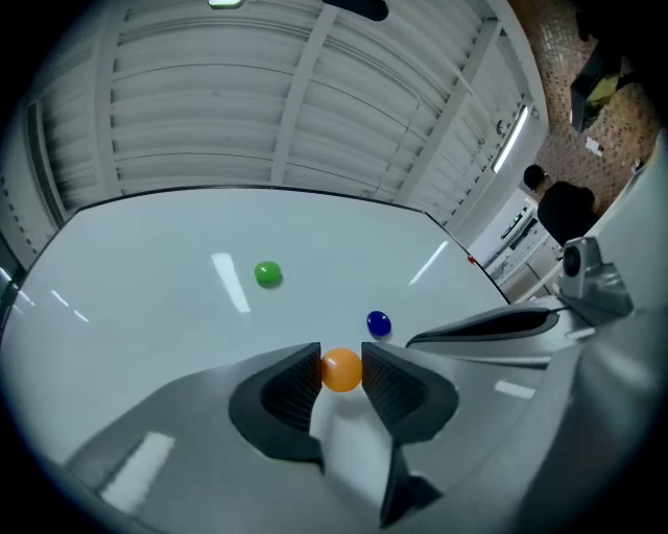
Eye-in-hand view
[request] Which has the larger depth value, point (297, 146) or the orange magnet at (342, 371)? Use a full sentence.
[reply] When point (297, 146) and the orange magnet at (342, 371) are compared by camera distance, the farther is point (297, 146).
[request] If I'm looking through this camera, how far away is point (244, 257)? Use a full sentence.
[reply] The depth of point (244, 257) is 6.5 inches.
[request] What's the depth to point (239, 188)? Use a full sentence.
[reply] Judging by eye, point (239, 188) is 11.0 inches from the camera.
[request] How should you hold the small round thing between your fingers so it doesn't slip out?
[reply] Gently but firmly, around its sides
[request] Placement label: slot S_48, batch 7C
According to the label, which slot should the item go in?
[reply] The item should go in slot S_48.
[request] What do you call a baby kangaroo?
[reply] A baby kangaroo is called a joey.
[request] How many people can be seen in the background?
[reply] One person
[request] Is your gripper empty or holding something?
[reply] Your gripper is holding something between its fingers.
